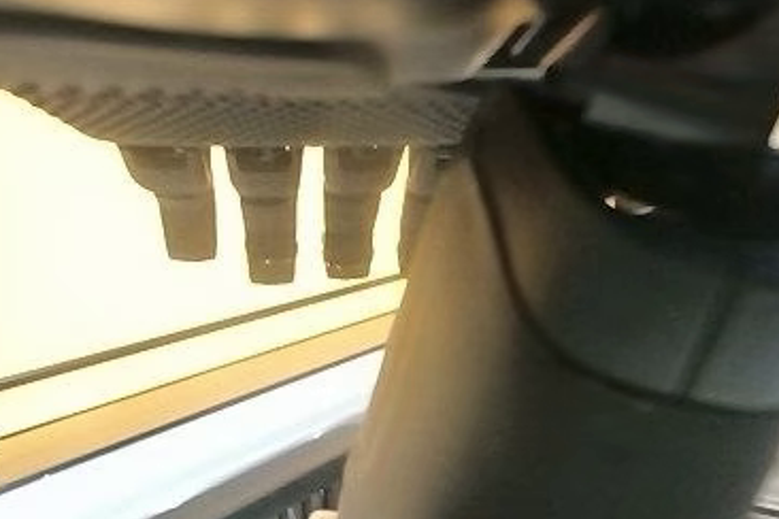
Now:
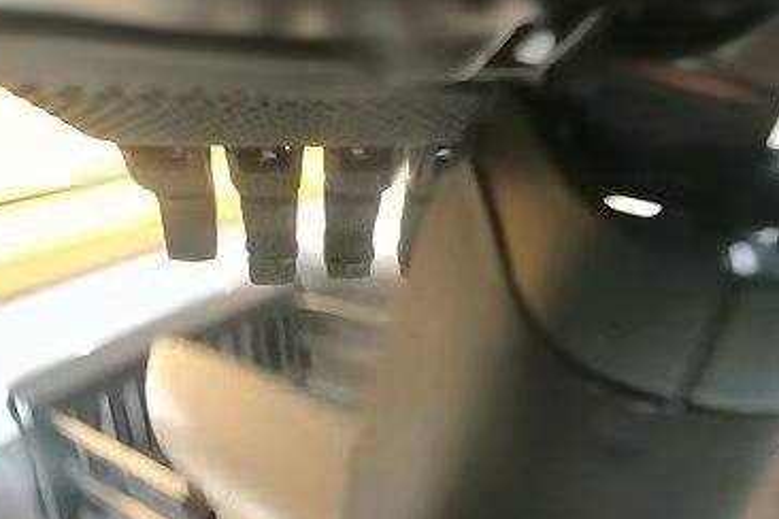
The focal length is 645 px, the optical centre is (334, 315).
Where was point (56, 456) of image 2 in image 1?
out of view
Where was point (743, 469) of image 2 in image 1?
on the gripper
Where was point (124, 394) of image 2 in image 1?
out of view
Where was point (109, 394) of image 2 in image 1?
out of view
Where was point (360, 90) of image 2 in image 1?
on the gripper
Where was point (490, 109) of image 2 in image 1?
on the gripper
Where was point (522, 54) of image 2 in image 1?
on the gripper
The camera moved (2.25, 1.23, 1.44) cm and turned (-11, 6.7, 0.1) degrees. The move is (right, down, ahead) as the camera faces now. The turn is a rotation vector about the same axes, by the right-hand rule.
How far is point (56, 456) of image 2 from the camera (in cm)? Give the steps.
Same point in image 1: out of view, so can't triangulate
Depth ≈ 36.0 cm
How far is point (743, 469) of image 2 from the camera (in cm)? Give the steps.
Same point in image 1: it moves with the camera, so can't triangulate
Depth ≈ 6.2 cm
